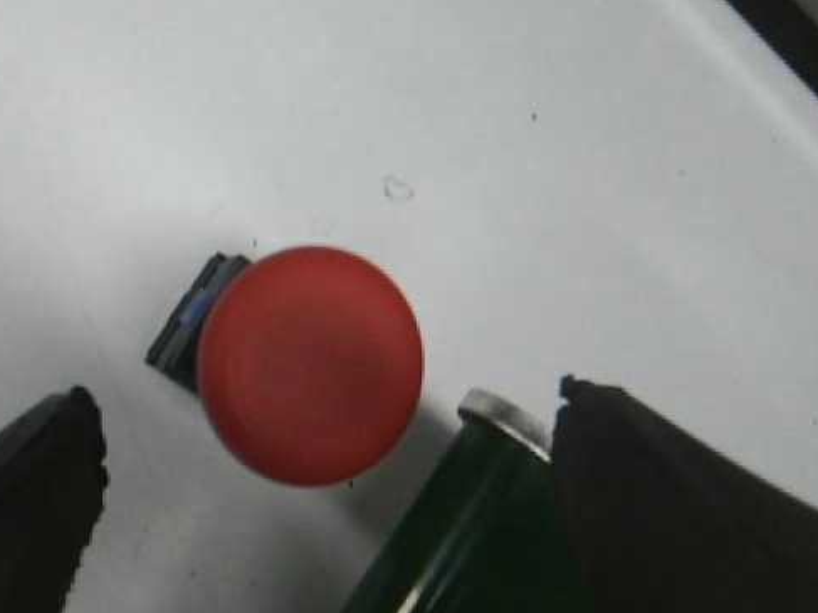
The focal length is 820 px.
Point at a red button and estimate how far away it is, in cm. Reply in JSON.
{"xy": [309, 373], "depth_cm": 13.4}
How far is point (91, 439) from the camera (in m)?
0.118
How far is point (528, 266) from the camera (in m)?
0.233
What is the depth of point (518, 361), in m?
0.230
